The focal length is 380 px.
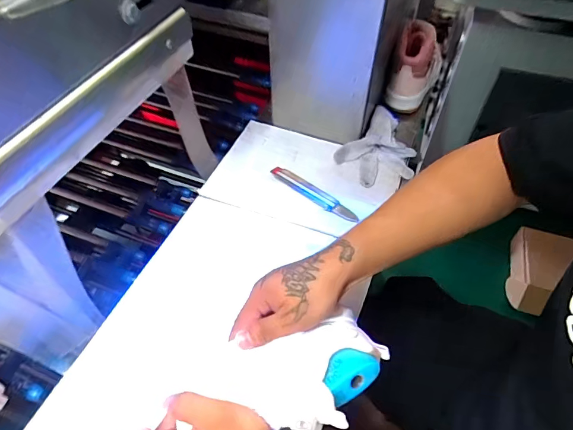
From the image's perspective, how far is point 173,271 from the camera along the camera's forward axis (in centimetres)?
54.5

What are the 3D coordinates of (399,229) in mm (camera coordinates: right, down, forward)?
(118, 16, 392)

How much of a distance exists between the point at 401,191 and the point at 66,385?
44.2 centimetres

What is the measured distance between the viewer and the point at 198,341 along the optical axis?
0.503 metres

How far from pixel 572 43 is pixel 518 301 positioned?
2.628 ft

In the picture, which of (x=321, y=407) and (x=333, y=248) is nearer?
(x=321, y=407)

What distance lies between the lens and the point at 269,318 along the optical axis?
0.382 meters

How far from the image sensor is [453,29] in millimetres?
1662

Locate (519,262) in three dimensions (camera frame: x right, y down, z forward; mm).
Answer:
(792, 163, 1256)

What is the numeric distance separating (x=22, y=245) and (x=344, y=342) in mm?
324

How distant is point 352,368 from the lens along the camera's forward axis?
1.170 feet

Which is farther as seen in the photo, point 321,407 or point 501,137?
point 501,137

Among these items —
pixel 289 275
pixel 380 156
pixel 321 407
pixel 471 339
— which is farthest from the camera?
pixel 380 156

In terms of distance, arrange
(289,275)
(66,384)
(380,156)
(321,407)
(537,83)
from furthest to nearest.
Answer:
(537,83)
(380,156)
(66,384)
(289,275)
(321,407)

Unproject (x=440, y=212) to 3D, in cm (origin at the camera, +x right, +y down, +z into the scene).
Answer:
(16.0, -0.3, 39.1)

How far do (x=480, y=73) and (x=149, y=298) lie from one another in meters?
1.204

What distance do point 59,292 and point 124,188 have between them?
11.54 inches

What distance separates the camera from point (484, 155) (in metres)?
0.401

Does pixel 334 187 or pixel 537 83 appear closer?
pixel 334 187

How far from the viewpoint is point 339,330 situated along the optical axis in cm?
39.8

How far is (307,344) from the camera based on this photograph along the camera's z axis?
0.417 metres

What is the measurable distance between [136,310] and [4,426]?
0.617 ft

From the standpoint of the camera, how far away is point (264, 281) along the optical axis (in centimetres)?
39.9
